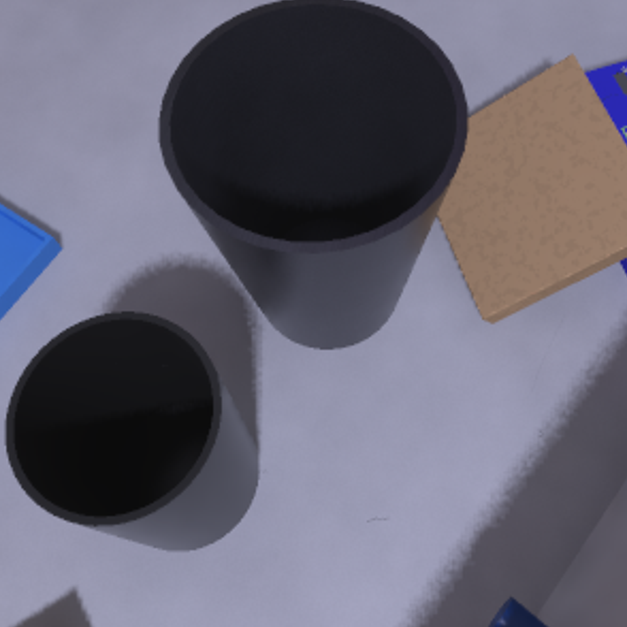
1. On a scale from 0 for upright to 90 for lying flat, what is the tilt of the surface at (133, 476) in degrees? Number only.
90
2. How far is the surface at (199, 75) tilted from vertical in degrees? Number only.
8
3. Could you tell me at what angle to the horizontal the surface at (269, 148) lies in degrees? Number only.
83
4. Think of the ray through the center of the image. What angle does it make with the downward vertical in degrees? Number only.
21
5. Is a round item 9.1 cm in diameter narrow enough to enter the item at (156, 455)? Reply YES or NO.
NO
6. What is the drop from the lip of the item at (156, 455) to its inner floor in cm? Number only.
8.5
